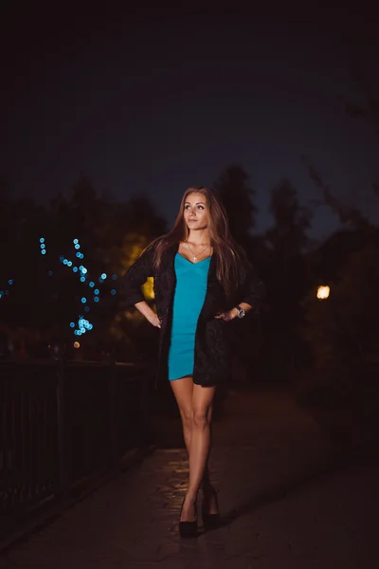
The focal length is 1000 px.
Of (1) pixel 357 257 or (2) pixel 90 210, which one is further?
(2) pixel 90 210

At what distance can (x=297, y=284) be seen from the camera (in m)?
51.8

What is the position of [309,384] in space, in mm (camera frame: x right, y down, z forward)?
(3135, 2614, 26078)

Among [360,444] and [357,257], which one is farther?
[357,257]

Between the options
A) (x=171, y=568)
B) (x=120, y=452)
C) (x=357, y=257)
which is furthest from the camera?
(x=357, y=257)

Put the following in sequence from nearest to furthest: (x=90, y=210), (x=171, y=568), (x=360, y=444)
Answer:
(x=171, y=568)
(x=360, y=444)
(x=90, y=210)

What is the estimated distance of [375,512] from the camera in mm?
7340

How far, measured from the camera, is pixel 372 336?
27.1m

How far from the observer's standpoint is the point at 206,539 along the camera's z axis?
6.38 meters

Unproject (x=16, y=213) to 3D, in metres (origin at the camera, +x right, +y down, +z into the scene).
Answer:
(-8.57, -3.50, 49.44)

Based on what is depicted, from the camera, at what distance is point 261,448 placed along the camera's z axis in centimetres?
1258

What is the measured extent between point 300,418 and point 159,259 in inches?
519

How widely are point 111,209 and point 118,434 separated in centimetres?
3249

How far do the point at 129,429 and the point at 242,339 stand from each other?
108 feet

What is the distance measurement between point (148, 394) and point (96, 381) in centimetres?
335

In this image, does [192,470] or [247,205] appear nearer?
[192,470]

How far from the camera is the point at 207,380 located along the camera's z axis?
20.8ft

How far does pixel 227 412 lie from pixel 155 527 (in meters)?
14.6

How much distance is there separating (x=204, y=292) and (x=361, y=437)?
8174 millimetres

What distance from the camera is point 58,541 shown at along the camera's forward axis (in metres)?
6.40

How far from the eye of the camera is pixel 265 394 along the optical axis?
33344 millimetres

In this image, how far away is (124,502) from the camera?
7996 mm

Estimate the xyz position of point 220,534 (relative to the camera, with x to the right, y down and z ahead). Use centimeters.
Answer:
(20, 163, 652)
